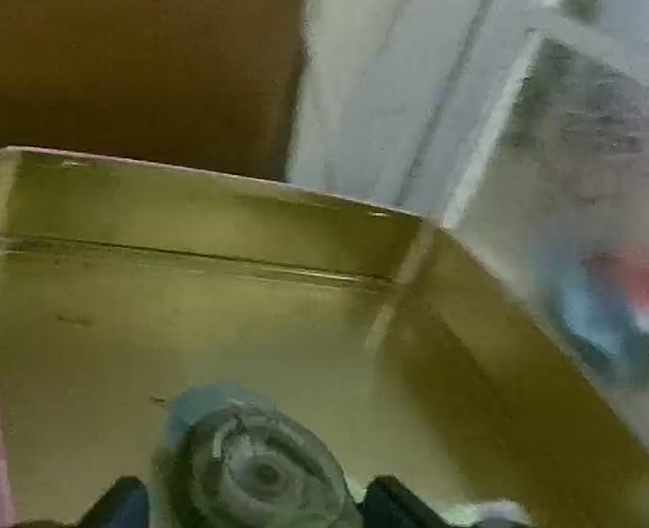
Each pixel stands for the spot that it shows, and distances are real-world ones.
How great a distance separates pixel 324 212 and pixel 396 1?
216mm

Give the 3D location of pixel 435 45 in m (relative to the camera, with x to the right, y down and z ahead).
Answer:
(0.094, -0.182, 0.564)

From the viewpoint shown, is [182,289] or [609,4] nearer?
[182,289]

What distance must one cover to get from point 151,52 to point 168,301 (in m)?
0.145

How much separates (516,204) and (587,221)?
6.7cm

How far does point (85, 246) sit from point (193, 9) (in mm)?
152

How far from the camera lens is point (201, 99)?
426mm

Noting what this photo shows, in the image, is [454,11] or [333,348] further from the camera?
[454,11]

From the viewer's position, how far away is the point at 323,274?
47.3 cm

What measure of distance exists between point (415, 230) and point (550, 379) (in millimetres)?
151

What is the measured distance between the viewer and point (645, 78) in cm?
48.7

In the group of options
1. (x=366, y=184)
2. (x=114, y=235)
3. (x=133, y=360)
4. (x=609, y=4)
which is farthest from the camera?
(x=366, y=184)

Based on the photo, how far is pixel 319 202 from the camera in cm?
44.9

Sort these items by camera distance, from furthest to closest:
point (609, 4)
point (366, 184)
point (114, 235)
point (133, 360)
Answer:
point (366, 184) → point (609, 4) → point (114, 235) → point (133, 360)

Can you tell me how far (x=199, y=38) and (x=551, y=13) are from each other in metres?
0.293

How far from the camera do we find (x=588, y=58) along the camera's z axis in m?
0.518

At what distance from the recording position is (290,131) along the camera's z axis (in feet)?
1.659

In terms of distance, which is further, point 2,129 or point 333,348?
point 333,348

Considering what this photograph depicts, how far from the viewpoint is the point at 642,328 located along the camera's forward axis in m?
0.503

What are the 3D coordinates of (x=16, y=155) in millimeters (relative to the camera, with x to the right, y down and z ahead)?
(-157, -58, 336)

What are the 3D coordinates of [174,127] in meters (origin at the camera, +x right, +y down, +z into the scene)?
(-0.091, -0.085, 0.422)

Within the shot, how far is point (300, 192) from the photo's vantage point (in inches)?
17.44

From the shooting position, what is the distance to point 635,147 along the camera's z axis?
1.635 feet
